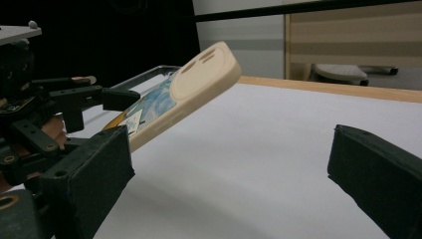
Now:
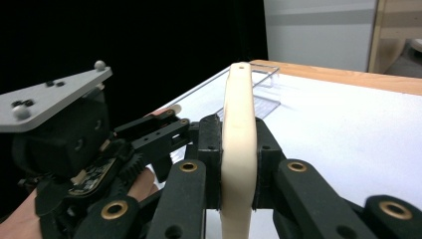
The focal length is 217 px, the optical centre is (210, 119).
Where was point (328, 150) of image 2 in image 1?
[224, 128]
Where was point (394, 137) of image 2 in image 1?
[269, 115]
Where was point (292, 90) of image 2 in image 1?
hidden
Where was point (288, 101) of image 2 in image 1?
hidden
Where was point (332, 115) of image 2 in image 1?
[232, 104]
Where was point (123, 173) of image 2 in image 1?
moved
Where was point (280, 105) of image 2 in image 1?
hidden
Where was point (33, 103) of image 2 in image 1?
moved
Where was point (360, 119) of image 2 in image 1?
[250, 105]
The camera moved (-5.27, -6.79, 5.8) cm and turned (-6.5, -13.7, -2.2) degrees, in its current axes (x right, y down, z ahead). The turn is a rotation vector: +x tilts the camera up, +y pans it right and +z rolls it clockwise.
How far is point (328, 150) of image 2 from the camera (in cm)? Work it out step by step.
In image 1: (224, 128)
Lens distortion: small
Without the rotation = (224, 128) rotated by (6.5, 13.7, 2.2) degrees = (278, 105)
Disparity in x = 278 - 328 = -50 px
Pixels from centre = 278 - 210 = 68 px
Depth = (focal length * move right - pixels from centre * move ahead) / disparity = (217 * (-5.27) - 68 * 5.8) / (-50) = (-1143.59 - 394.4) / (-50) = -1537.99 / (-50) = 30.8 cm
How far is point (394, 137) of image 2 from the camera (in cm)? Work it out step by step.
In image 1: (269, 115)
Lens distortion: small
Without the rotation = (269, 115) rotated by (6.5, 13.7, 2.2) degrees = (331, 92)
Disparity in x = 331 - 394 = -63 px
Pixels from centre = 331 - 210 = 121 px
Depth = (focal length * move right - pixels from centre * move ahead) / disparity = (217 * (-5.27) - 121 * 5.8) / (-63) = (-1143.59 - 701.8) / (-63) = -1845.39 / (-63) = 29.3 cm
